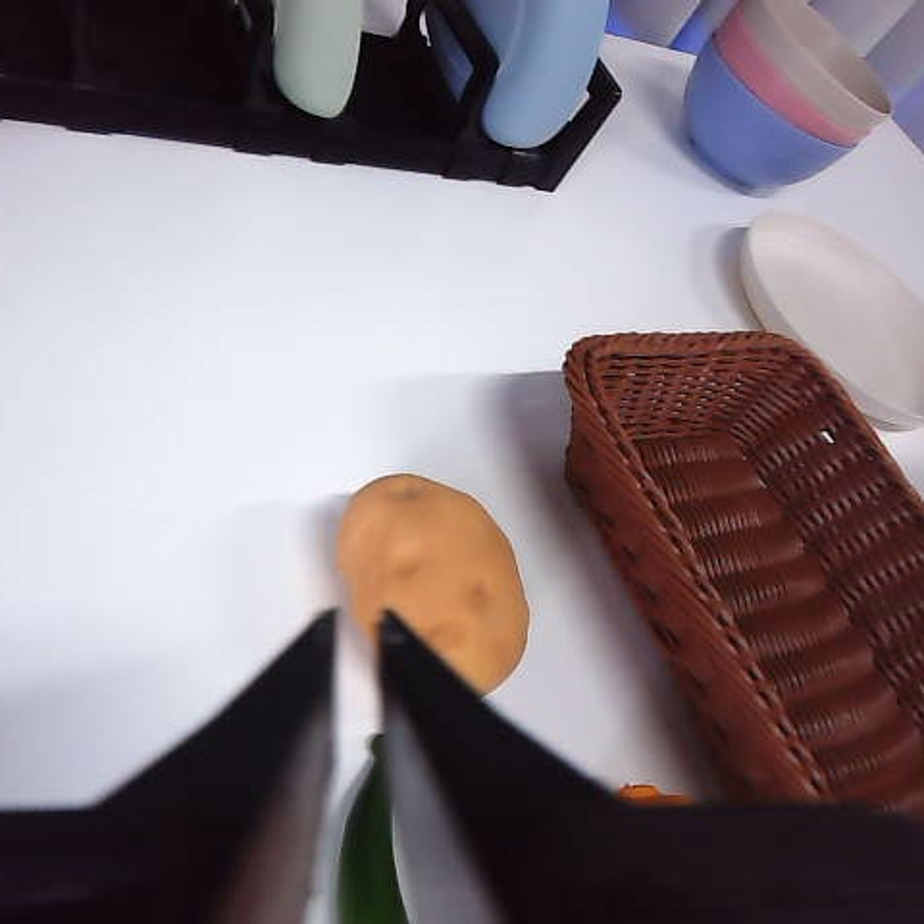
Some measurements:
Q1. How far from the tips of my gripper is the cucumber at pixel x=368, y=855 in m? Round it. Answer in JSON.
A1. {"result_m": 0.19}

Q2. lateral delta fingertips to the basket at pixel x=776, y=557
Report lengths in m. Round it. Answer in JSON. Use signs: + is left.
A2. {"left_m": -0.21}

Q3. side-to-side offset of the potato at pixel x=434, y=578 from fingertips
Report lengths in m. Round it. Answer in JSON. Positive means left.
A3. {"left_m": -0.03}

